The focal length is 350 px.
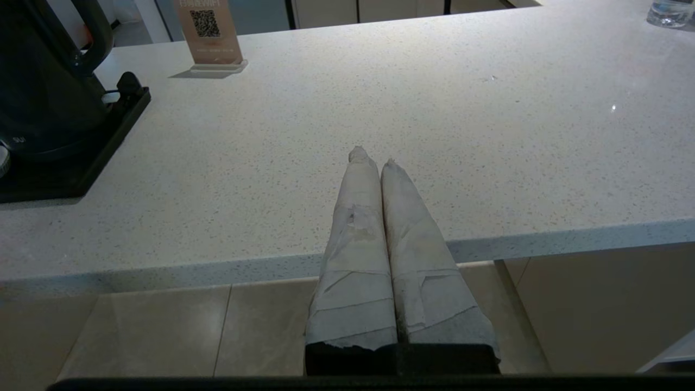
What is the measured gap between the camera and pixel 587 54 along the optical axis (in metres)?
0.59

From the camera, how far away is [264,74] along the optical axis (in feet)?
2.02

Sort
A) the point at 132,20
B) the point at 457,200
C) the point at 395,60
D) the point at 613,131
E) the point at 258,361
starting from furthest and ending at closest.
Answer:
the point at 132,20
the point at 258,361
the point at 395,60
the point at 613,131
the point at 457,200

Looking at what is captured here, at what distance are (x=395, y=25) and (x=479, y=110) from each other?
34.5 centimetres

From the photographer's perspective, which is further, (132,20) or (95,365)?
(132,20)

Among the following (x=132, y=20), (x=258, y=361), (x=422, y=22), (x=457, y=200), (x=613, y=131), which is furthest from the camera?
(x=132, y=20)

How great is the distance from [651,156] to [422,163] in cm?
26.8

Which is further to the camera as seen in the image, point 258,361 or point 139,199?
point 258,361

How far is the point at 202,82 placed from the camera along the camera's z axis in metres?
0.61

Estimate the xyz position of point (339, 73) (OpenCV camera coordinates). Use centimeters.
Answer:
(-1.5, -21.8, 60.3)

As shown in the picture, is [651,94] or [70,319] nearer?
[651,94]

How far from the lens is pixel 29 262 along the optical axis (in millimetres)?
362

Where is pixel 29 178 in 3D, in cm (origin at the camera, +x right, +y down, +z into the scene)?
(-40.4, -2.7, 44.3)

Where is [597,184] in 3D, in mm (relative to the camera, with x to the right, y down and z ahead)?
(276, -17, 384)

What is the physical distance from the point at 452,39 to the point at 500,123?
277mm

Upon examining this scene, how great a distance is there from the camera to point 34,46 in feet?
1.34

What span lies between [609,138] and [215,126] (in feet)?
1.74

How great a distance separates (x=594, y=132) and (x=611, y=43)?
295mm

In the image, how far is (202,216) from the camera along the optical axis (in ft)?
1.27

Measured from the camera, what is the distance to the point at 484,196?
383 millimetres

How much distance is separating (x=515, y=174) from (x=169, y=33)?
209.7cm

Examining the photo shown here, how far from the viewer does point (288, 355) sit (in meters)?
1.13

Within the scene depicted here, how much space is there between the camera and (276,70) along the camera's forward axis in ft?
2.06
